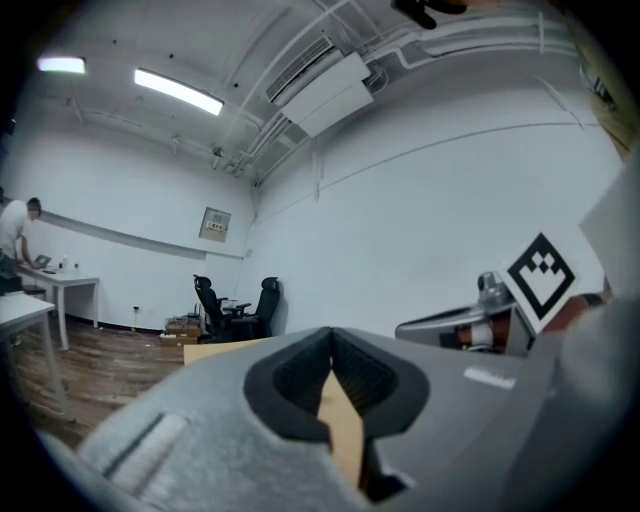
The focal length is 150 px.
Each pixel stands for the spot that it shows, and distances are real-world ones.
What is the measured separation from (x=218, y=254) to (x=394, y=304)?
263.5cm

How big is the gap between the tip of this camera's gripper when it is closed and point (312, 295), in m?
1.31

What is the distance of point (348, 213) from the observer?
1262mm

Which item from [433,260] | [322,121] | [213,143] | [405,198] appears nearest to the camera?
[433,260]

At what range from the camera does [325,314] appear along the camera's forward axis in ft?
4.04

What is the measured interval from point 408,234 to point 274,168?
2.44 m

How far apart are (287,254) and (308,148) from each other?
1.56 m

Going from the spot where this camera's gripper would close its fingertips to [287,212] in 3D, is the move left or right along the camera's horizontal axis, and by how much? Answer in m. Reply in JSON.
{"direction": "left", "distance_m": 0.502}

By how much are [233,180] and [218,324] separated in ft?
8.11

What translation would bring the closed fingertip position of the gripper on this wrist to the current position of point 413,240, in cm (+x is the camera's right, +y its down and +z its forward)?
(55.3, -14.1, 76.3)

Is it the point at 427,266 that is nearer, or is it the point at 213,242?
the point at 427,266

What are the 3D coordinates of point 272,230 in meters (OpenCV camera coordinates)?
(-0.766, -0.352, 2.137)

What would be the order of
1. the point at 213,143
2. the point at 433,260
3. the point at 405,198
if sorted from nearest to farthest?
1. the point at 433,260
2. the point at 405,198
3. the point at 213,143

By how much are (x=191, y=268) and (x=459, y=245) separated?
3.17 meters

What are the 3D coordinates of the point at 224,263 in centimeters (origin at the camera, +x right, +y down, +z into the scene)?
(-171.2, 15.6, 230.7)

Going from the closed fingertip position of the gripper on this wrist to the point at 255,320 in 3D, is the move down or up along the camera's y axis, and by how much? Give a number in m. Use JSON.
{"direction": "down", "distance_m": 0.558}

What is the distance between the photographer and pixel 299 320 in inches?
56.25

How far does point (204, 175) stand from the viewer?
204.6 centimetres

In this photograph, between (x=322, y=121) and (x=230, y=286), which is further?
(x=230, y=286)

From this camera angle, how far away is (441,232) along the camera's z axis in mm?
762

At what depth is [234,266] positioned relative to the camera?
242.7 cm

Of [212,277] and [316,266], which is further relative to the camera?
[212,277]

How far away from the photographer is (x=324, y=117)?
128.1 cm

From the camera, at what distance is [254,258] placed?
2.39m

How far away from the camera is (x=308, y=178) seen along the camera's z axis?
1.77m

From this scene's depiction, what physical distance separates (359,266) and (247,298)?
193.2 cm

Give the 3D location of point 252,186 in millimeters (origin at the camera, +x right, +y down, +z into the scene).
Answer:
(-1446, -1365, 2713)
